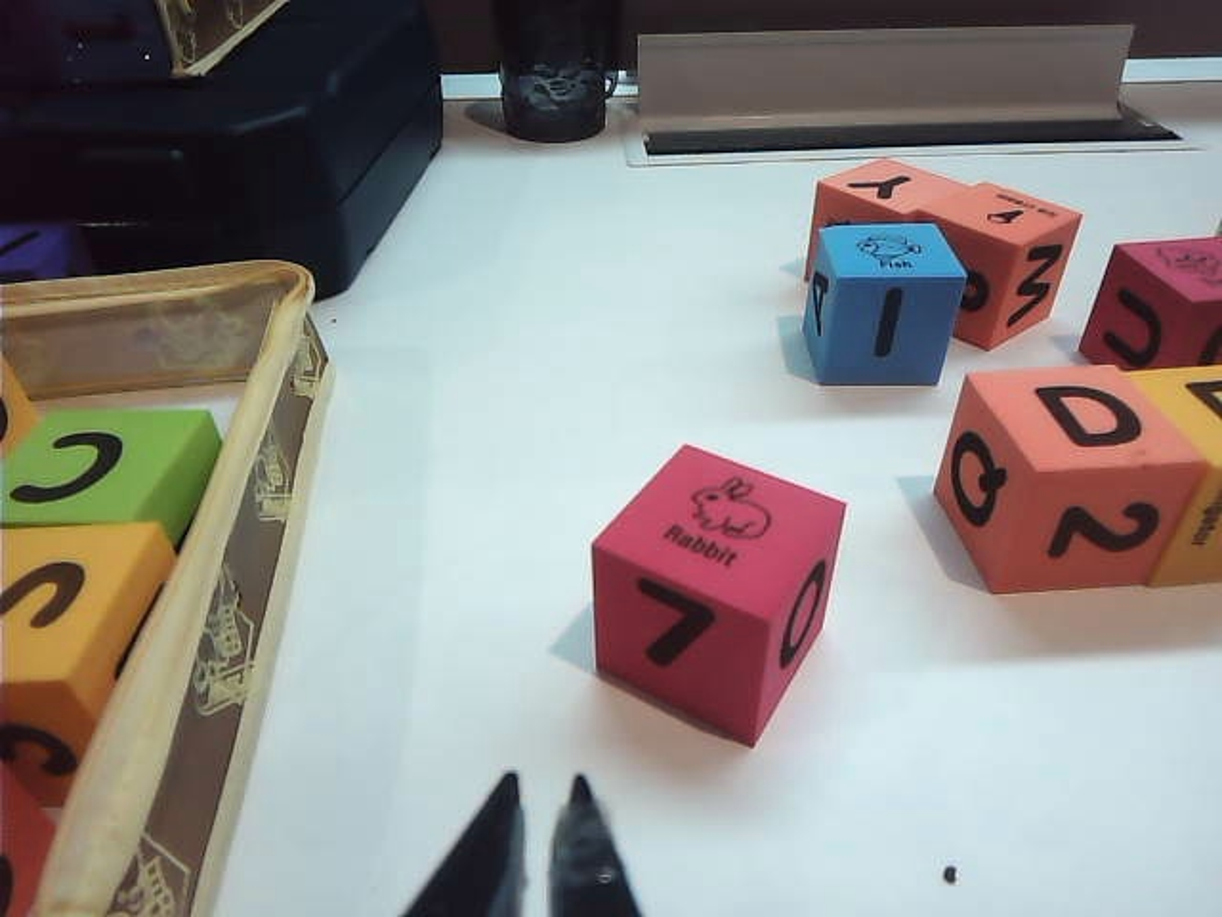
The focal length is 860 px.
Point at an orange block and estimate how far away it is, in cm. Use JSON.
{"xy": [1060, 480], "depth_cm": 24.6}
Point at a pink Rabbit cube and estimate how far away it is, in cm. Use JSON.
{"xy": [720, 591], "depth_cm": 20.9}
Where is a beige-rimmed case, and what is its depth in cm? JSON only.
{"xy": [193, 633], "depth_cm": 20.4}
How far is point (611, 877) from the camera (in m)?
0.079
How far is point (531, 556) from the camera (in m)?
0.289
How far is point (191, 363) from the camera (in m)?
0.363
